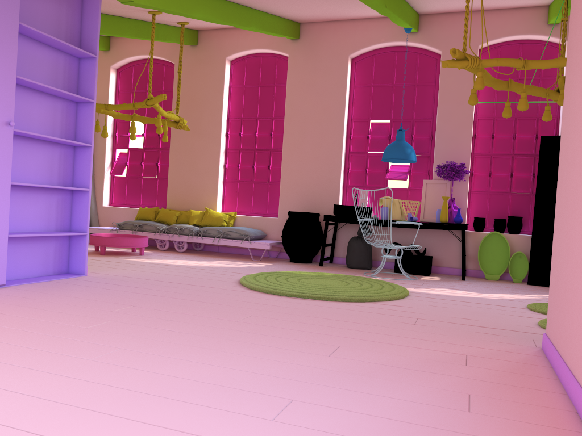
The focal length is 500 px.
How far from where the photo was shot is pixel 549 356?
3.14 m

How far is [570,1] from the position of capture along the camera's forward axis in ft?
18.3

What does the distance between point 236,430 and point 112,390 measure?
654 mm

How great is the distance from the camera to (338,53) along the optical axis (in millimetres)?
8558

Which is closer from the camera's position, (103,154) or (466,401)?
(466,401)

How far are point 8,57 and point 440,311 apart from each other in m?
4.43

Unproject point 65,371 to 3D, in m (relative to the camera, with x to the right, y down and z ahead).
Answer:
(-1.08, 0.71, 2.41)

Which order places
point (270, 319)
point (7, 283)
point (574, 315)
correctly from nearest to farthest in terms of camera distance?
point (574, 315), point (270, 319), point (7, 283)

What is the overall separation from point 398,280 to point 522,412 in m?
4.59

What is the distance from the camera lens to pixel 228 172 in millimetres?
9503

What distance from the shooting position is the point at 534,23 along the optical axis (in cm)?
754

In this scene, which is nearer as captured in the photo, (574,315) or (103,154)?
(574,315)

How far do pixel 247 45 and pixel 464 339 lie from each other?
23.5 ft

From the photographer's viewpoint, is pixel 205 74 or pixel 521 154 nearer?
pixel 521 154

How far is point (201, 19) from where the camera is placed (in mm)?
5929

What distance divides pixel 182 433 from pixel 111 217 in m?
8.97

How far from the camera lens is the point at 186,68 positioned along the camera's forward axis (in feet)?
31.3

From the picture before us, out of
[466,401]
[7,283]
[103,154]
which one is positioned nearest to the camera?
[466,401]

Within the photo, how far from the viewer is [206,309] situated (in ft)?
13.3

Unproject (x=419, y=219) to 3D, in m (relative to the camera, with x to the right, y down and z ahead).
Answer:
(2.12, -0.07, 8.32)

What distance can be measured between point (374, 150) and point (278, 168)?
1787 millimetres

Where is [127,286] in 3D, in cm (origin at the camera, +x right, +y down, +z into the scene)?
(-159, 61, 489)

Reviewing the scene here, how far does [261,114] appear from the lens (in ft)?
30.4
